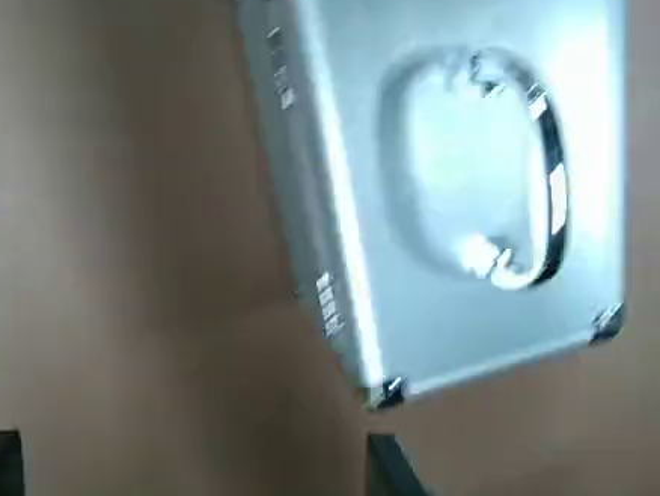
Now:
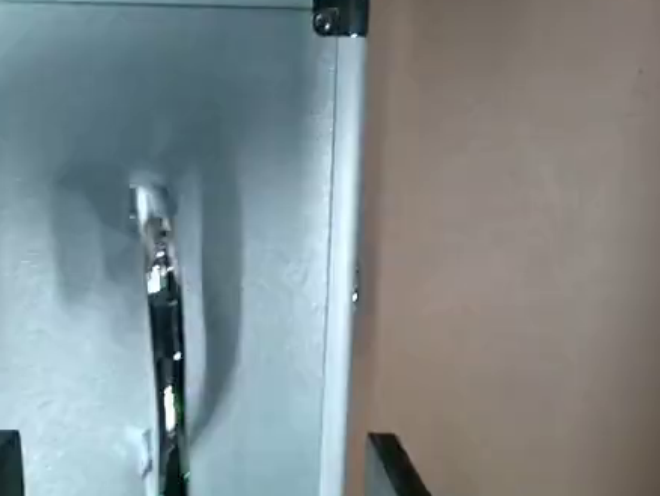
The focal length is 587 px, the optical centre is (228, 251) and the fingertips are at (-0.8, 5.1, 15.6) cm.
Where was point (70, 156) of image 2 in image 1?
[424, 41]
